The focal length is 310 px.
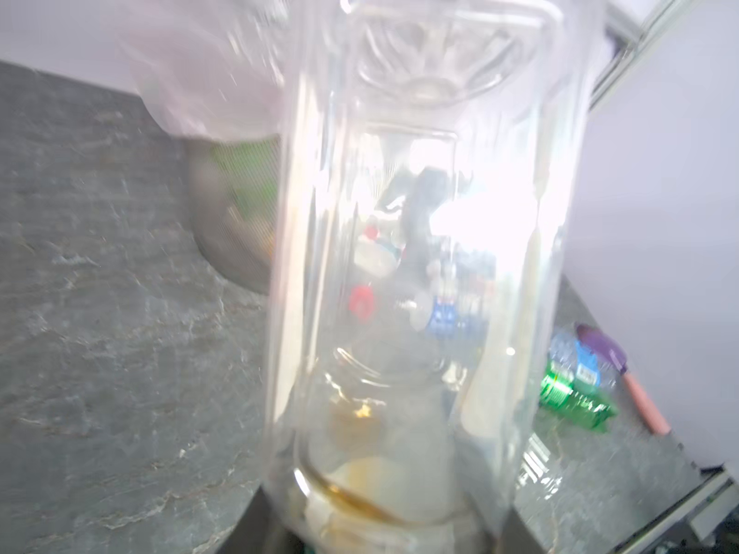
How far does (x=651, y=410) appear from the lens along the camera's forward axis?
0.552 m

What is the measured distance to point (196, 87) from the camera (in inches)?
7.56

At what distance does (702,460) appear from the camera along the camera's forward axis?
0.602m

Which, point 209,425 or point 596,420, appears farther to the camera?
point 596,420

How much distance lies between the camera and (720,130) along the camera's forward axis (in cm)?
58.1

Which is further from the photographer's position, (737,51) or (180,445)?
(737,51)

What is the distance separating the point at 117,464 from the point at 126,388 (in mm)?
57

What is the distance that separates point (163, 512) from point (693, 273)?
0.905 metres

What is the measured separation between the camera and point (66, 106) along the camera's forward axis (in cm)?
43.1

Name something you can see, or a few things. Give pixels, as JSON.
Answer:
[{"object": "clear square bottle", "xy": [426, 240]}]

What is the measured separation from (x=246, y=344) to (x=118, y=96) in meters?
0.439

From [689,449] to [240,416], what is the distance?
33.23 inches

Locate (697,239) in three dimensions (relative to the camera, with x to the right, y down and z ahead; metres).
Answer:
(0.648, -0.069, 0.610)

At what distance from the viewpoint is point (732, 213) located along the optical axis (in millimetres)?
568

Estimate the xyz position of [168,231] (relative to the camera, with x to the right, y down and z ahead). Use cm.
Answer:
(-24.9, -5.3, 38.7)

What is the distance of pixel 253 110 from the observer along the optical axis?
7.71 inches

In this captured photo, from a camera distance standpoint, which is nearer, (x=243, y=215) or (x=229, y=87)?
(x=229, y=87)

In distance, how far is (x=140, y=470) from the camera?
257 millimetres
